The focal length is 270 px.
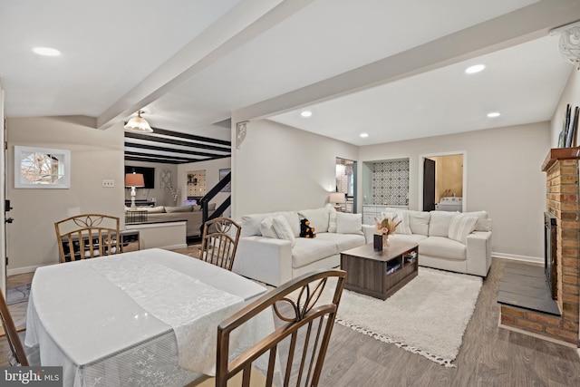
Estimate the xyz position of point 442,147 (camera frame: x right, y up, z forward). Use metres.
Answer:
(3.22, 0.97, 5.75)

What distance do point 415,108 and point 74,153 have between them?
5.20 meters

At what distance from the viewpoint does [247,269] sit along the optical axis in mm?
3668

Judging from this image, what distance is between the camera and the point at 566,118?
2.88 m

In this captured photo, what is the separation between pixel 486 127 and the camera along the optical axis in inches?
200

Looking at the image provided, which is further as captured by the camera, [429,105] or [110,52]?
[429,105]

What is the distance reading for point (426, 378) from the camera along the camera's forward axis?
1727 millimetres

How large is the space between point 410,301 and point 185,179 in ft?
30.7

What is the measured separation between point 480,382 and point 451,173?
6.85 metres

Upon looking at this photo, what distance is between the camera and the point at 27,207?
387 cm

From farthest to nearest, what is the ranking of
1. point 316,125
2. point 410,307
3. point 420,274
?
point 316,125, point 420,274, point 410,307

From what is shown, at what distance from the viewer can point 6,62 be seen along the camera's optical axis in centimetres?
210

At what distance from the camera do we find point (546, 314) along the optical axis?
2.15 meters

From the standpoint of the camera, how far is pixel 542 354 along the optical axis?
1974 millimetres

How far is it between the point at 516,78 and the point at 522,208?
2.91 metres

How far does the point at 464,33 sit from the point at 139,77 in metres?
2.82

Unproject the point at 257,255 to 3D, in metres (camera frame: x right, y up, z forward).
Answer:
(-0.41, -0.79, 3.51)

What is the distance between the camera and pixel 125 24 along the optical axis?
174 cm

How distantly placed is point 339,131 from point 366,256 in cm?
309

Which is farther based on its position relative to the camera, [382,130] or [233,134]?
[382,130]

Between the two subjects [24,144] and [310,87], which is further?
[24,144]

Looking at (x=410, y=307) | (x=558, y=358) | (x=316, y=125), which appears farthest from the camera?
(x=316, y=125)

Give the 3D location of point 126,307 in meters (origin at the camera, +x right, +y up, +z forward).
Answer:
(-0.63, -0.44, 1.06)
